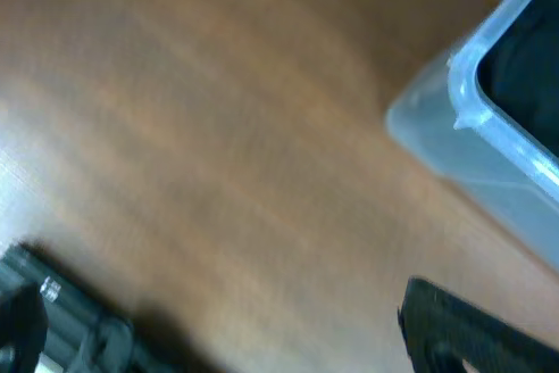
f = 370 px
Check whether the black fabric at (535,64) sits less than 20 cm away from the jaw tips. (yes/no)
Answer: No.
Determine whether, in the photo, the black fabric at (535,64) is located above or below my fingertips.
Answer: Above.
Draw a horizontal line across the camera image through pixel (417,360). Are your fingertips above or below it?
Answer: Above.
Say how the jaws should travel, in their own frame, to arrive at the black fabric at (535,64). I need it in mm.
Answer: 181 mm to the right, 33 mm up, 149 mm forward.
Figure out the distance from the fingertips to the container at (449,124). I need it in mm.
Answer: 218 mm.
